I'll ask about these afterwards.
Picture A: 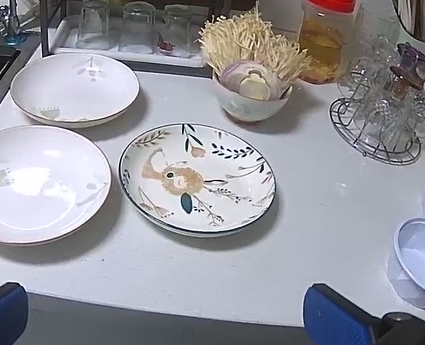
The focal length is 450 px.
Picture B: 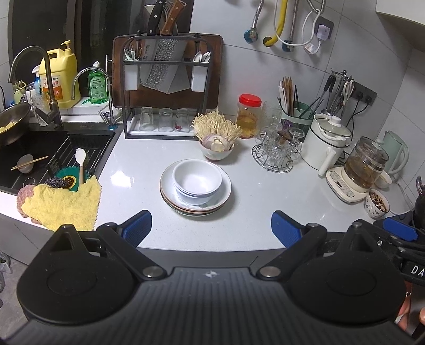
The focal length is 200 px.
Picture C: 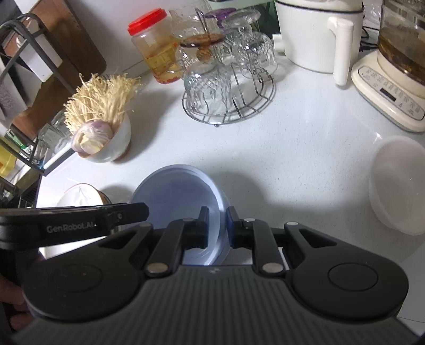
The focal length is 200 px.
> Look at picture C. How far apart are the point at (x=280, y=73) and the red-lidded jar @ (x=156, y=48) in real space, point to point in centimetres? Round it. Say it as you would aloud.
Twenty-six centimetres.
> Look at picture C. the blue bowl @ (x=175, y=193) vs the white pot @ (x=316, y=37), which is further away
The white pot.
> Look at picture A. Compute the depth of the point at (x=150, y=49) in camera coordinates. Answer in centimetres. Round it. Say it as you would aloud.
Seventy-six centimetres.
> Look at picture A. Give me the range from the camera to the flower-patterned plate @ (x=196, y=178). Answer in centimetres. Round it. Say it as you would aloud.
Fifty-five centimetres.
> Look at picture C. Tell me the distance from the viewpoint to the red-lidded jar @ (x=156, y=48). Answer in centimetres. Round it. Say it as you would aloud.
Thirty-six centimetres.
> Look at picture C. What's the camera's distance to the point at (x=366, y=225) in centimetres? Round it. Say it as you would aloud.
Seventeen centimetres.
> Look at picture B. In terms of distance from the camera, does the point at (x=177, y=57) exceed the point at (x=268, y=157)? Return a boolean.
False
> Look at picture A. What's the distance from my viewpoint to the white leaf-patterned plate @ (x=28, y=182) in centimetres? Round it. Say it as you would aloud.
Forty-nine centimetres.
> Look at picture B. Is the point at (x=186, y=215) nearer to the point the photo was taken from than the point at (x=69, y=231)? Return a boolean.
False
